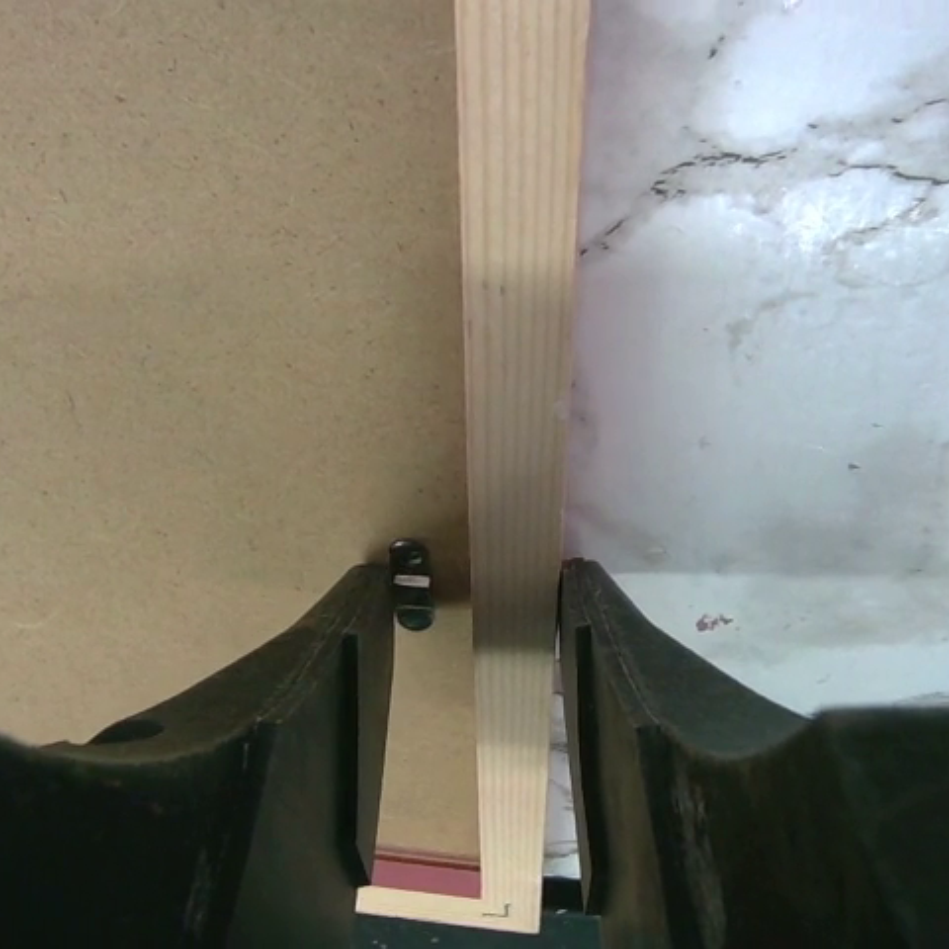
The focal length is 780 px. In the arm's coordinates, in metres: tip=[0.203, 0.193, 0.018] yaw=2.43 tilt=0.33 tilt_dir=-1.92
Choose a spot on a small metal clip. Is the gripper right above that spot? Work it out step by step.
Small metal clip: at (408, 554)
Spot straight below the gripper: (479, 581)
Offset right in the picture ~ -0.014 m
Offset up in the picture ~ 0.007 m
Picture right, in the arm's axes = (cos(yaw), sin(yaw)) = (cos(2.43), sin(2.43)) = (-0.757, 0.653)
Picture up, in the arm's axes = (-sin(yaw), cos(yaw)) = (-0.653, -0.757)
Move = offset right * picture right + offset up * picture up = -0.014 * (-0.757, 0.653) + 0.007 * (-0.653, -0.757) = (0.006, -0.014) m
New position = tip + move = (0.203, 0.193) + (0.006, -0.014) = (0.209, 0.179) m
Length of the move = sqrt(0.006**2 + (-0.014)**2) = 0.015 m
Lined up (within 0.02 m)? 0.015 < 0.02, so yes
